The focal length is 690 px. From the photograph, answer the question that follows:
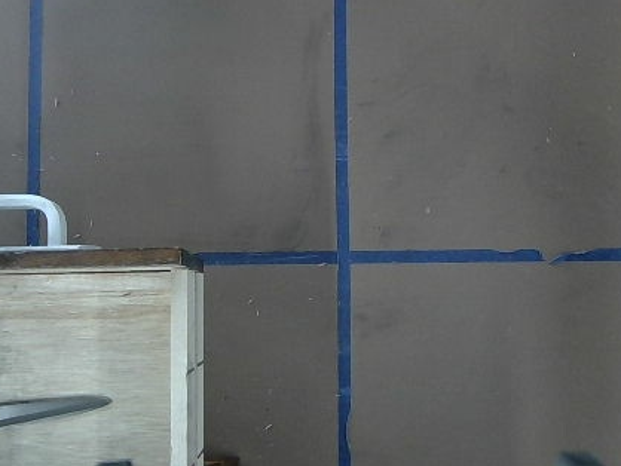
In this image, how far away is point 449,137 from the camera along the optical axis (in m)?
0.543

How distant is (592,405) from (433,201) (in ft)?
0.654

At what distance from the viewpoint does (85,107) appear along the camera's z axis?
540 millimetres

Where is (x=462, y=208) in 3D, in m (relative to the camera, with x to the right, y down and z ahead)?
(0.118, -0.019, 0.542)

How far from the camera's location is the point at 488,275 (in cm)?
54.1

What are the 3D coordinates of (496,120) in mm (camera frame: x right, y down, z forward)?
(146, -88, 544)

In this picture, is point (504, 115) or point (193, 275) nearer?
point (193, 275)

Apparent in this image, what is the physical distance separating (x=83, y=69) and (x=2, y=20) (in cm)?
7.7

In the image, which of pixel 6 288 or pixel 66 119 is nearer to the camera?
pixel 6 288

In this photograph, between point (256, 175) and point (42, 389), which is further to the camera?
point (256, 175)

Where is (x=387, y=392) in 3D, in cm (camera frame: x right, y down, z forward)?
(5.9, 12.4, 53.8)

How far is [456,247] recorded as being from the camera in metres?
0.541

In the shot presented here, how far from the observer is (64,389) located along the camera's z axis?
0.413m

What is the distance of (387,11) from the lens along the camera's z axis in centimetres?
54.4

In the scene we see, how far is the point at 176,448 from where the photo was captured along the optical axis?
36.5 centimetres

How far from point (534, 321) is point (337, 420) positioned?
0.170 metres

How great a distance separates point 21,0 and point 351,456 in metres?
0.444

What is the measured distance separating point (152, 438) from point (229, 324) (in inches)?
5.50

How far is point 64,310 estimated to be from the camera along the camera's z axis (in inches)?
16.16

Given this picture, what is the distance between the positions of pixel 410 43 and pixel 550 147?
0.136 m

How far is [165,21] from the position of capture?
542mm
